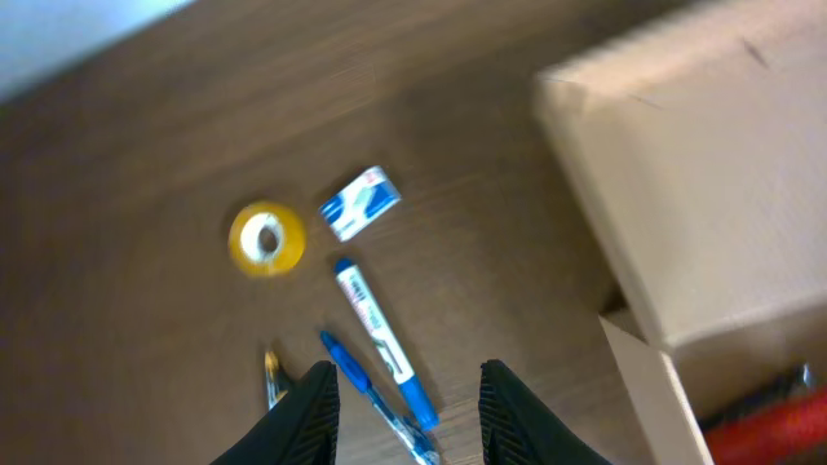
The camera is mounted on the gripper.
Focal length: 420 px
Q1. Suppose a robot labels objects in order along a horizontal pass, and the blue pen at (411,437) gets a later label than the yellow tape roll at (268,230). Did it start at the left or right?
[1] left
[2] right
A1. [1] left

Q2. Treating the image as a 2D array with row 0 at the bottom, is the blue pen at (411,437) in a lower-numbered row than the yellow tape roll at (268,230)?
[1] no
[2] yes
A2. [2] yes

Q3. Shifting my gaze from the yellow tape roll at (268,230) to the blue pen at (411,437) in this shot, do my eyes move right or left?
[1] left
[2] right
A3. [2] right

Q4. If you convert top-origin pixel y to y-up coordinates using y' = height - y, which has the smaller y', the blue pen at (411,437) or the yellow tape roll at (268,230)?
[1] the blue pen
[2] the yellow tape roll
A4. [1] the blue pen

